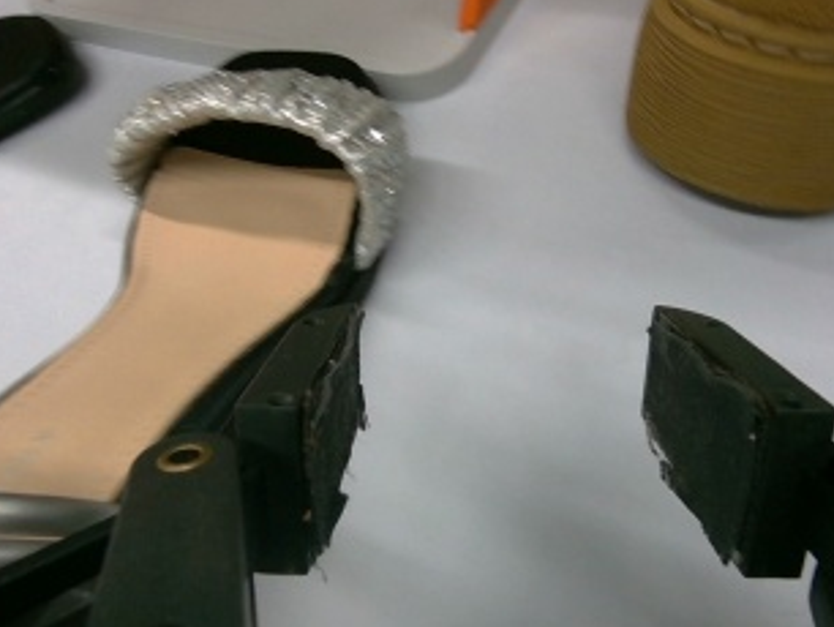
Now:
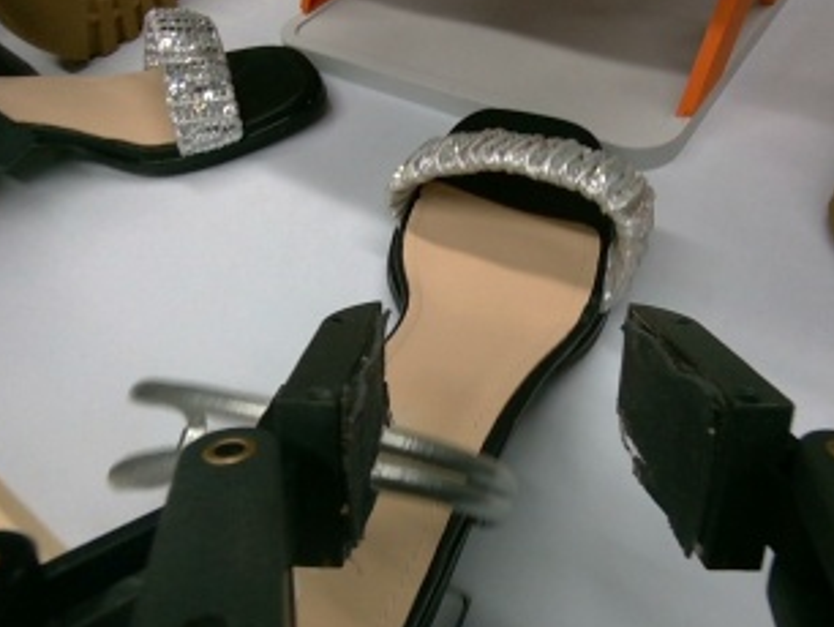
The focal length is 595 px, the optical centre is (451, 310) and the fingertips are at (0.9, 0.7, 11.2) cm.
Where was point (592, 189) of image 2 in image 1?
[304, 121]
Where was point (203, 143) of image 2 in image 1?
out of view
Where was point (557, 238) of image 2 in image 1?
[308, 190]
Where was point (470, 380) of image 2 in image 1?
[167, 368]
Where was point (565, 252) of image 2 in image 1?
[315, 206]
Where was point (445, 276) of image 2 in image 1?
[178, 255]
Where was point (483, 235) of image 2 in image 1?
[228, 201]
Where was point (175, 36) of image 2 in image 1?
out of view
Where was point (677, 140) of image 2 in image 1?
[462, 59]
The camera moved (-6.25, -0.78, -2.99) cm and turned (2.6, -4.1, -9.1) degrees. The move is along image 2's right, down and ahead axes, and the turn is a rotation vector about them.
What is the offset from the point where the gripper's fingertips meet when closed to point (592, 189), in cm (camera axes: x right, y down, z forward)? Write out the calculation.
Same point in image 1: (304, 121)
Lens distortion: small
Corrected for the turn = (304, 121) rotated by (-2.6, 4.1, 9.1) degrees = (379, 136)
Disparity in x = 379 − 592 = -213 px
Pixels from centre = 379 − 451 = -72 px
Depth = (focal length × move right − pixels from centre × move ahead) / disparity = (595 × (-6.25) − (-72) × (-2.99)) / (-213) = (-3718.75 − 215.28) / (-213) = -3934.03 / (-213) = 18.5 cm
Right of the camera = (x − centre x) × depth / focal length = (592 − 451) × 18.5 / 595 = 4.4 cm
Down from the camera = (y − centre y) × depth / focal length = (189 − 310) × 18.5 / 595 = -3.8 cm
Offset = (right, down, depth) − fingertips = (4.4, -3.8, 18.5) − (0.9, 0.7, 11.2) = (3.5, -4.5, 7.3) cm
Would closing now pinch that exact spot? no
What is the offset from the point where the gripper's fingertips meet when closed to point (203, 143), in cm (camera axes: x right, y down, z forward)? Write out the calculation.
Same point in image 1: out of view, so can't triangulate
Depth by eye ≈ 27.6 cm
Right of the camera = (x − centre x) × depth / focal length = (203 − 451) × 27.6 / 595 = -11.5 cm
Down from the camera = (y − centre y) × depth / focal length = (143 − 310) × 27.6 / 595 = -7.7 cm
Offset = (right, down, depth) − fingertips = (-11.5, -7.7, 27.6) − (0.9, 0.7, 11.2) = (-12.4, -8.4, 16.4) cm
Would closing now pinch that exact spot? no
